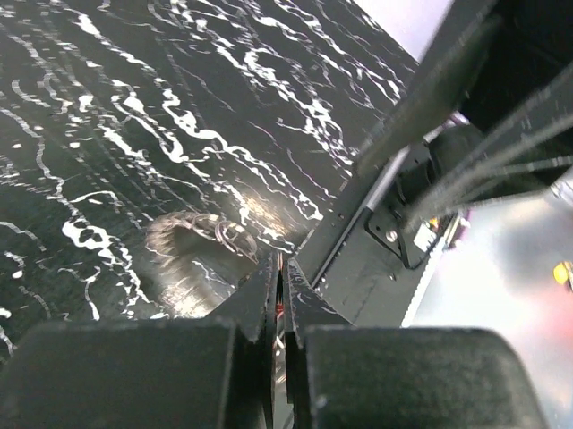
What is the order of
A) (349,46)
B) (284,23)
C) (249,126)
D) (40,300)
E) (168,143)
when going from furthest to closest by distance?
(349,46) > (284,23) > (249,126) > (168,143) > (40,300)

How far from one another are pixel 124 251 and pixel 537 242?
2.088ft

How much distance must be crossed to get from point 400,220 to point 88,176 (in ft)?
1.257

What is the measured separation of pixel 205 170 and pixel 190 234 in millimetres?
79

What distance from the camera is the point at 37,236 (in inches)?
12.53

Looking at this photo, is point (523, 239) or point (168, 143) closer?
point (168, 143)

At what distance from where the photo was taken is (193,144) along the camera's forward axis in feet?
1.329

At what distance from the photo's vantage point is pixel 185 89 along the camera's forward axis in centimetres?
42.3

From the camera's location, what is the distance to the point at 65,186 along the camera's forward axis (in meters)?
0.340

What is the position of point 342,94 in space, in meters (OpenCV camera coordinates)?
(0.082, -0.185, 0.520)

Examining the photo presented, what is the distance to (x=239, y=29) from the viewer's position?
48.3 centimetres

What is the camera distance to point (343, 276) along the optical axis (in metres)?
0.426

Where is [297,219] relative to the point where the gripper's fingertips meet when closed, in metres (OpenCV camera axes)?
(0.014, -0.017, 0.279)

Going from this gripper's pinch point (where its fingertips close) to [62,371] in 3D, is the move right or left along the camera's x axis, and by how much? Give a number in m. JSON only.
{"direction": "left", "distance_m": 0.019}

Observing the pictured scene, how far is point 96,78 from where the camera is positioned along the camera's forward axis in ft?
1.262

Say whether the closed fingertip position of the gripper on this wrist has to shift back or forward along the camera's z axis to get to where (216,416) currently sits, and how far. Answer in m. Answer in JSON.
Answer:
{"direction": "back", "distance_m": 0.111}

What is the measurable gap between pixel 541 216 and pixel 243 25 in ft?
1.942

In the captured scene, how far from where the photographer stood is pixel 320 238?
437mm

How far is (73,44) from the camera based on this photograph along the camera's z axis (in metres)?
0.386

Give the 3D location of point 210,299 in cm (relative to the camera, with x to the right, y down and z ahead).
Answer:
(-8.0, 8.5, 36.0)

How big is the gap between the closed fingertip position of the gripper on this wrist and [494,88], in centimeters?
13.3

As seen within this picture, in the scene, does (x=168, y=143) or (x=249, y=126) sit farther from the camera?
(x=249, y=126)

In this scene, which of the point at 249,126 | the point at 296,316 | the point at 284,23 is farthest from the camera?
the point at 284,23

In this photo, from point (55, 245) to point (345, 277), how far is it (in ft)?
1.014

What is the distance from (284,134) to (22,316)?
337 mm

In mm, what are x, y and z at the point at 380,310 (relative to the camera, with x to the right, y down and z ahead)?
(115, 115, 430)

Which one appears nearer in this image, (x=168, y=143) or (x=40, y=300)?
(x=40, y=300)
